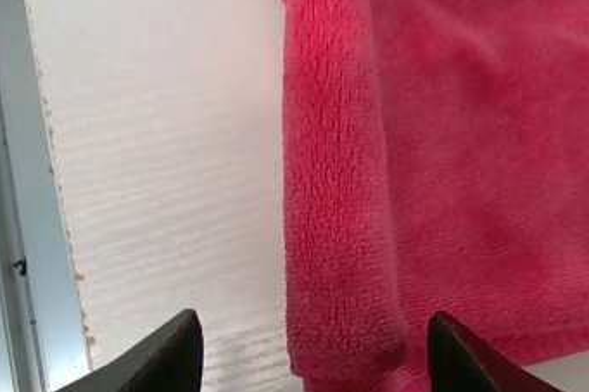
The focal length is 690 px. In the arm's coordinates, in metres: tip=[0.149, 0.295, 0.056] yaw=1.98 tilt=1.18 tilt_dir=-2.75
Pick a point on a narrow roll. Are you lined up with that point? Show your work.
Narrow roll: pixel (323, 173)
Going straight down, the gripper lands at: (309, 316)
Error right in the image ≈ 0.003 m
Error up in the image ≈ 0.028 m
Image right, in the arm's axes = (cos(yaw), sin(yaw)) = (cos(1.98), sin(1.98)) = (-0.398, 0.917)
Image up, in the arm's axes = (-sin(yaw), cos(yaw)) = (-0.917, -0.398)
Move = error right * image right + error up * image up = 0.003 * (-0.398, 0.917) + 0.028 * (-0.917, -0.398) = (-0.027, -0.008) m
Goal = tip + move = (0.149, 0.295) + (-0.027, -0.008) = (0.122, 0.287) m
Length of the move = sqrt((-0.027)^2 + (-0.008)^2) = 0.028 m
Lined up (within 0.02 m)? 0.028 >= 0.02, so no
